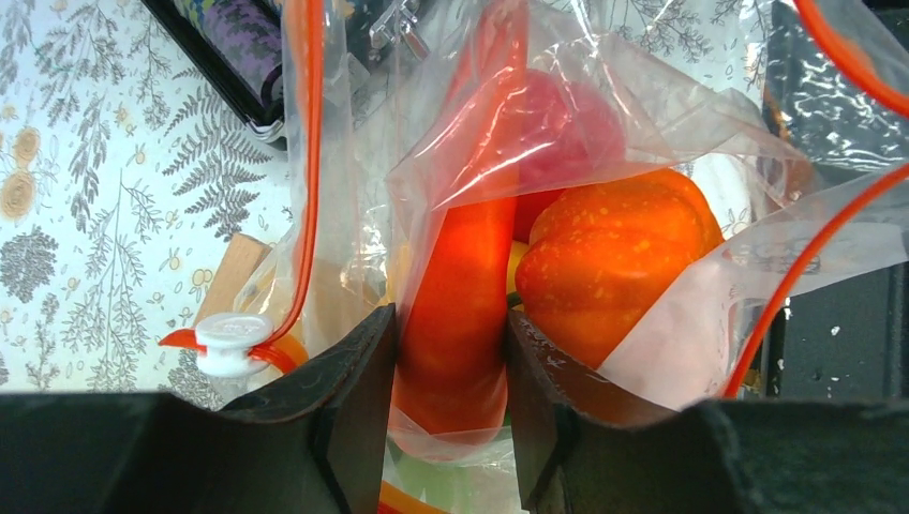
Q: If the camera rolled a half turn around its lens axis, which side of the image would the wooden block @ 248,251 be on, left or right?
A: right
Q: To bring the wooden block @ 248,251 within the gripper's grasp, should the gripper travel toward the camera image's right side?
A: no
